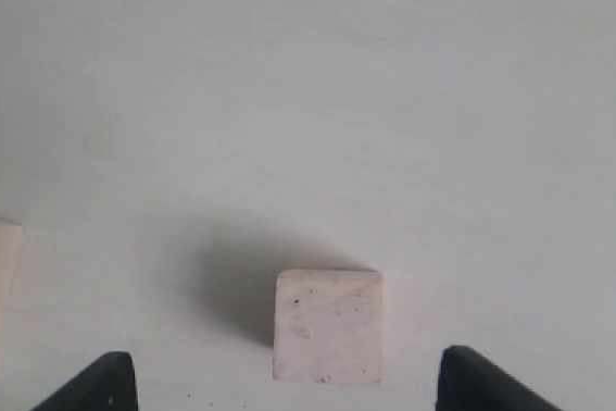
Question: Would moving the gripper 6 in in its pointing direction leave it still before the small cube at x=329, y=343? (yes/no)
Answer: No.

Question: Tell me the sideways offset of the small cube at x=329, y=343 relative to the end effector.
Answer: Right: 1.7 cm.

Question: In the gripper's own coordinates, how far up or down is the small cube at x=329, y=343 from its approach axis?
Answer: Down: 3.0 cm.

